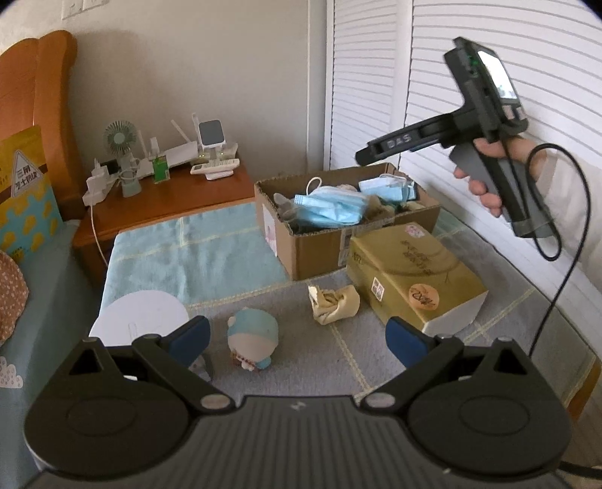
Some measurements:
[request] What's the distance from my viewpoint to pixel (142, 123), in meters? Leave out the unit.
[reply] 0.745
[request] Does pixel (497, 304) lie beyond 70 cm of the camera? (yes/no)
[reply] No.
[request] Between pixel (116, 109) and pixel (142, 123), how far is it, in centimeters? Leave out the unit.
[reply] 11.1
